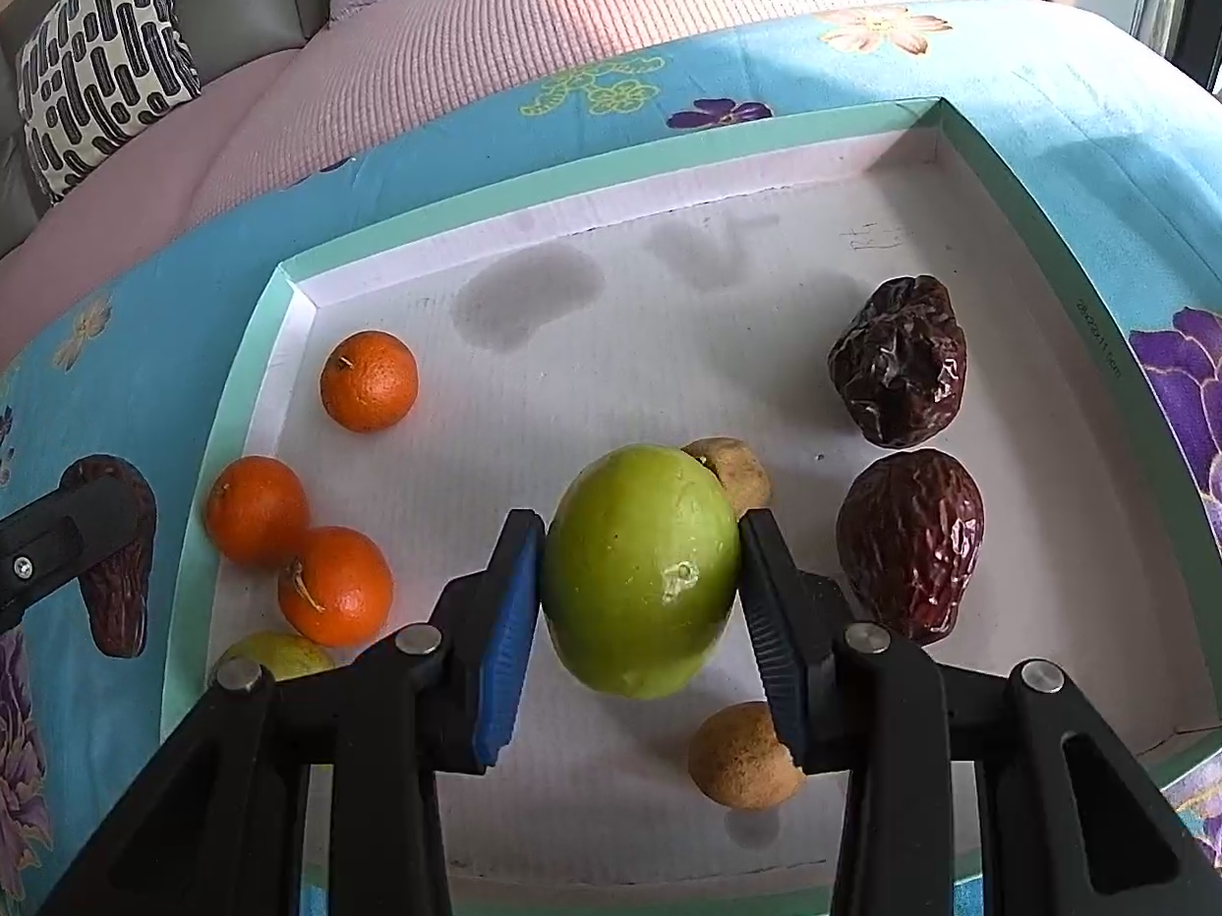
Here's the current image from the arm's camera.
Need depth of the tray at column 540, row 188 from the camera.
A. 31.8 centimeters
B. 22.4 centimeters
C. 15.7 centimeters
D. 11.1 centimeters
B
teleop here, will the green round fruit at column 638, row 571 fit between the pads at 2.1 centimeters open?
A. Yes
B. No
B
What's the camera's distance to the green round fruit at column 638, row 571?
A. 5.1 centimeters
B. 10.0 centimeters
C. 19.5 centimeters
B
